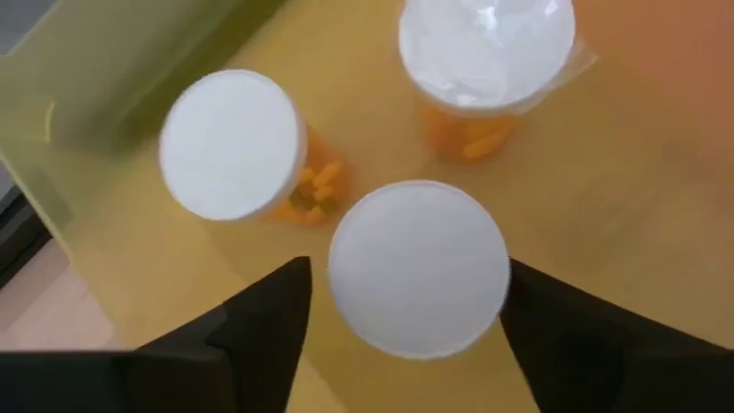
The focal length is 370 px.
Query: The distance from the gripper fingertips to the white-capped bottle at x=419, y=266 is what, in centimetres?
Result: 1.8 centimetres
